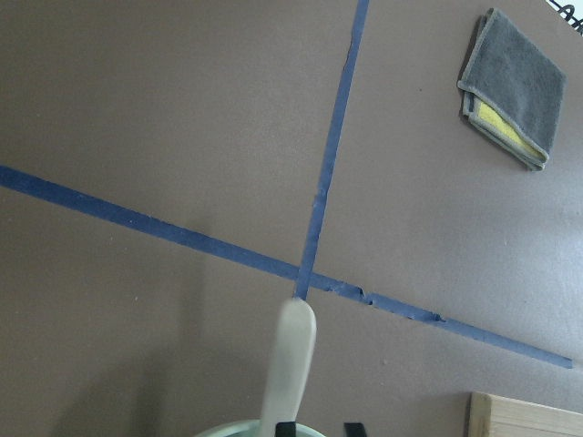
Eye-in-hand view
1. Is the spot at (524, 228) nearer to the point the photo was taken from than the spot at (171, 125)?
Nope.
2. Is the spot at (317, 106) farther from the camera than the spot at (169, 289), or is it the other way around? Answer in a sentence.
When the spot at (317, 106) and the spot at (169, 289) are compared by camera distance, the farther is the spot at (317, 106).
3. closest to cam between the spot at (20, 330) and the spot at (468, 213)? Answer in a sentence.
Between the spot at (20, 330) and the spot at (468, 213), the lens is nearest to the spot at (20, 330).
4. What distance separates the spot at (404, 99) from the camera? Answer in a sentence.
The spot at (404, 99) is at a depth of 14 inches.
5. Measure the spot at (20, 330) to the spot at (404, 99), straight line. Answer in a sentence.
Going straight from the spot at (20, 330) to the spot at (404, 99) covers 12 inches.
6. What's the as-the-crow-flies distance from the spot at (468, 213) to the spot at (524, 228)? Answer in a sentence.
The spot at (524, 228) lies at a distance from the spot at (468, 213) of about 3 inches.
